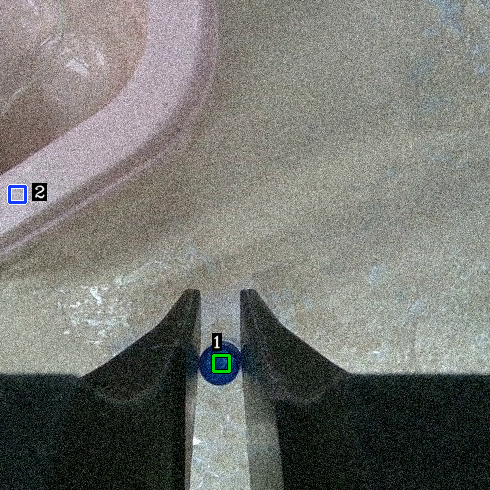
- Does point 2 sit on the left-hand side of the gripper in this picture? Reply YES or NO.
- YES
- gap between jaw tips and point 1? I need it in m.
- 0.022 m in a straight line.
